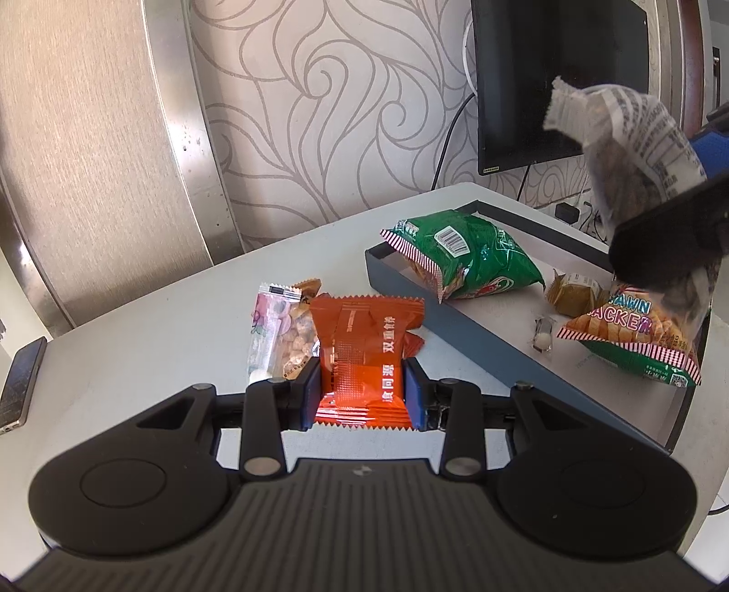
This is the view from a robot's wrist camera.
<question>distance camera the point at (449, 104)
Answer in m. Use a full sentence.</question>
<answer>The point at (449, 104) appears at a camera distance of 0.59 m.</answer>
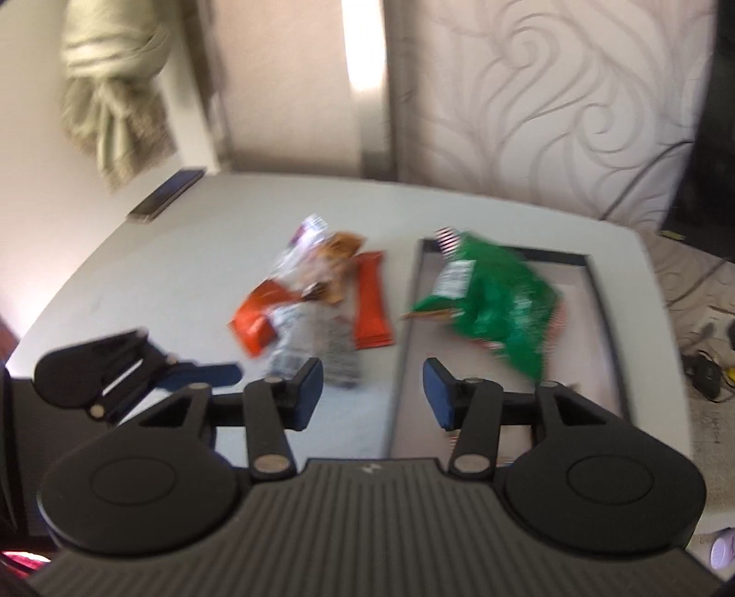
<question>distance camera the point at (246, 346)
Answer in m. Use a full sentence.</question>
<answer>The point at (246, 346) appears at a camera distance of 0.28 m.</answer>
